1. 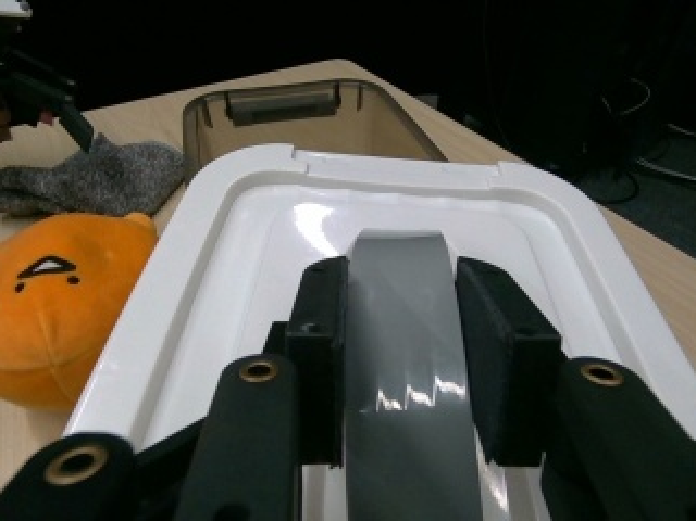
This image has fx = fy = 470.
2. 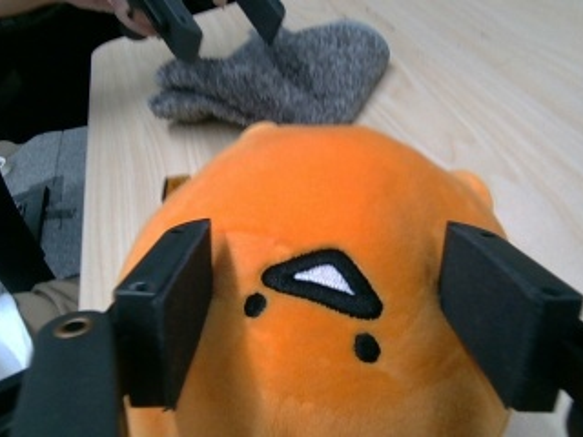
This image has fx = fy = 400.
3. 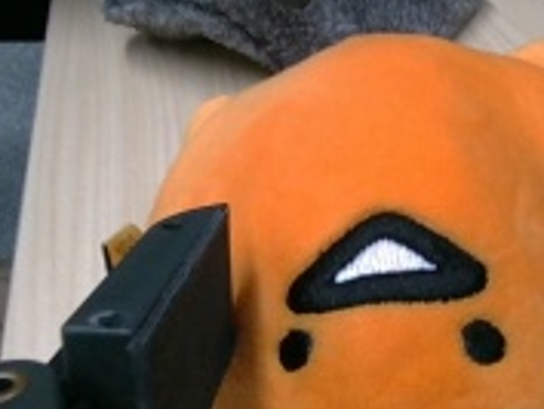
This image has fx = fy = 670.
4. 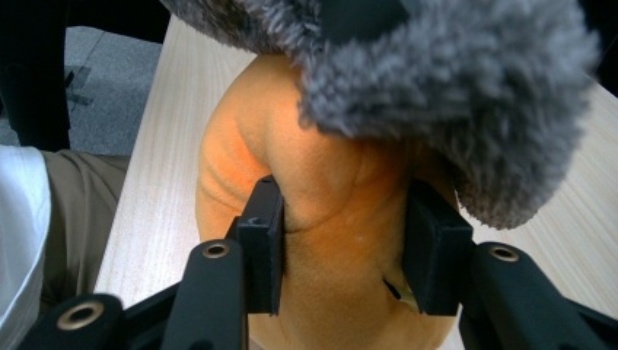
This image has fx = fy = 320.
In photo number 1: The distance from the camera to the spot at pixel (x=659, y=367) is 4.8 inches.
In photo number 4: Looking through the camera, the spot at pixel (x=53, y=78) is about 14.8 inches away.
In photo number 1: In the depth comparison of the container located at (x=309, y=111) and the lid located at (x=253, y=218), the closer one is the lid.
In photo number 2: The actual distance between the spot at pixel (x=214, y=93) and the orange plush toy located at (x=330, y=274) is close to 8.0 inches.
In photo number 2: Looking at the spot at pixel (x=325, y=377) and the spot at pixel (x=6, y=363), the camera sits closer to the spot at pixel (x=325, y=377).
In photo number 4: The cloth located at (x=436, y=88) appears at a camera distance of 2.2 inches.
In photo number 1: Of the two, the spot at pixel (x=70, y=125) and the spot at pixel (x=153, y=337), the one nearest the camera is the spot at pixel (x=153, y=337).
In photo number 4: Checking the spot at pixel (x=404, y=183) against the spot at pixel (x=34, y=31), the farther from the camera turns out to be the spot at pixel (x=34, y=31).
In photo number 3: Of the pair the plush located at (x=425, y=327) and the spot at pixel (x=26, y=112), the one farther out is the spot at pixel (x=26, y=112).
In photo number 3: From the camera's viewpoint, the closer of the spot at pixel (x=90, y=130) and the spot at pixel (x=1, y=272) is the spot at pixel (x=90, y=130).
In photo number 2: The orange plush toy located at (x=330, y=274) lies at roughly 3.6 inches from the camera.
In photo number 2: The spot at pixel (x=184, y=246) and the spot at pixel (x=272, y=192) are 1.2 inches apart.
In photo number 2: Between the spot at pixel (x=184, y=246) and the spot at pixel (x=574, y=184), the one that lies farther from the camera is the spot at pixel (x=574, y=184).
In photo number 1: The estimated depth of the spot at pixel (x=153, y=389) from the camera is 4.2 inches.
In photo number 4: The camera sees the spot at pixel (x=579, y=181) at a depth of 11.8 inches.
